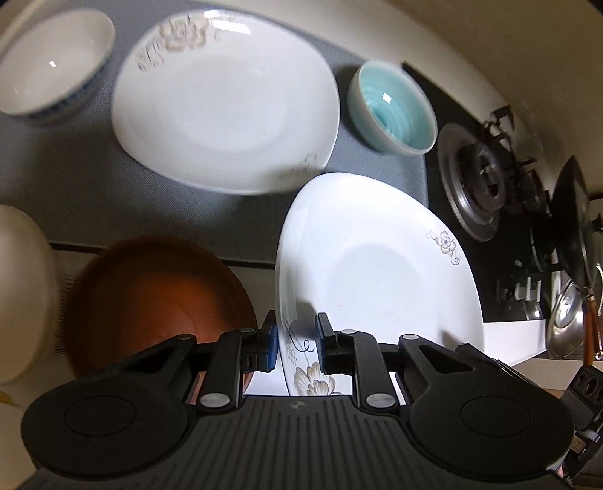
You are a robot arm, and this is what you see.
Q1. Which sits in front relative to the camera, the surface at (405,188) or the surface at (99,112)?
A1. the surface at (99,112)

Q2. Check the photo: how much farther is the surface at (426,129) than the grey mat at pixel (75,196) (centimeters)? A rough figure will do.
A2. about 13 cm

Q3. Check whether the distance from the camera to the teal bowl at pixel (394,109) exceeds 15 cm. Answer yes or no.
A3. yes

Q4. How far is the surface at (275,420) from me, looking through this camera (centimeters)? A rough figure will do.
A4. about 5 cm

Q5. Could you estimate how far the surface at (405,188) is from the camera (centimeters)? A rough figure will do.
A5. about 31 cm

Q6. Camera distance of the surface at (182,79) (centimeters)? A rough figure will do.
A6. about 20 cm

